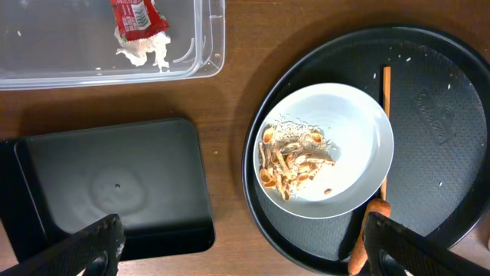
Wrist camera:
[request] Left or right of the claw is the bowl @ (332,106)? Format: JSON
[reply] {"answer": "right"}
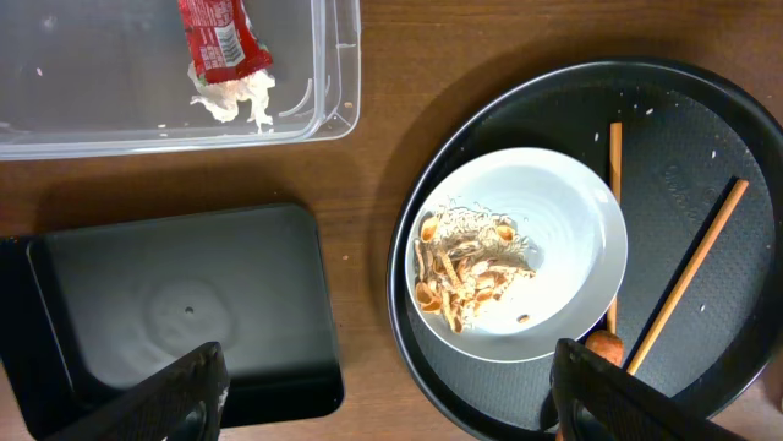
[request] Left or right of the claw is the bowl @ (531,184)? Format: JSON
[reply] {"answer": "right"}
